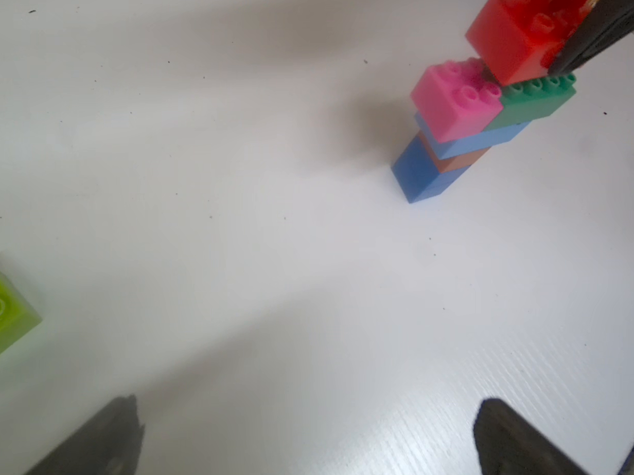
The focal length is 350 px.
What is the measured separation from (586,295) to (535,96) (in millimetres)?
161

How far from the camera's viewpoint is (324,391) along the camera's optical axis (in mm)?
187

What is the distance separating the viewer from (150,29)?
0.807ft

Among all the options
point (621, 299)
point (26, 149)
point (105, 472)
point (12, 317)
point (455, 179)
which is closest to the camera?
point (105, 472)

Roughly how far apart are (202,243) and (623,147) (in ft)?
1.379

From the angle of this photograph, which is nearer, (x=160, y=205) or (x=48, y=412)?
(x=48, y=412)

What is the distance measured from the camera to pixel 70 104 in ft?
0.680

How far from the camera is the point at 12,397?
5.94 inches

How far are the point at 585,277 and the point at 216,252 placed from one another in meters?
0.273

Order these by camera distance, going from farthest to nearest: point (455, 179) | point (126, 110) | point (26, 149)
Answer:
1. point (455, 179)
2. point (126, 110)
3. point (26, 149)

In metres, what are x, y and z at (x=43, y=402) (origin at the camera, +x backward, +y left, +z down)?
(-0.153, 0.122, 0.068)

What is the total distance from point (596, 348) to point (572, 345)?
0.066 feet

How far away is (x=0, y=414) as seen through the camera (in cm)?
14.8

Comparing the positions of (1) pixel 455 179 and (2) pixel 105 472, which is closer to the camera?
(2) pixel 105 472

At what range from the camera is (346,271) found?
0.216 m

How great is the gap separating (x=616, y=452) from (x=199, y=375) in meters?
0.254

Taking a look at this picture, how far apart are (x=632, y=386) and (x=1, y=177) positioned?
0.410m

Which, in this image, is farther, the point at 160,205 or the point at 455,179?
the point at 455,179

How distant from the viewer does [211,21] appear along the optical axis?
0.265 meters

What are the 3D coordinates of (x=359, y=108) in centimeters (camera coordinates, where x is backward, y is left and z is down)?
(-27.4, -3.4, -9.8)

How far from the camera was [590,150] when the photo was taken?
33.7cm

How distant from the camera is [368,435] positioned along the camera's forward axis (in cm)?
18.5

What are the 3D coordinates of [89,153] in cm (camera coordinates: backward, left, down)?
(-19.9, 13.5, -4.7)
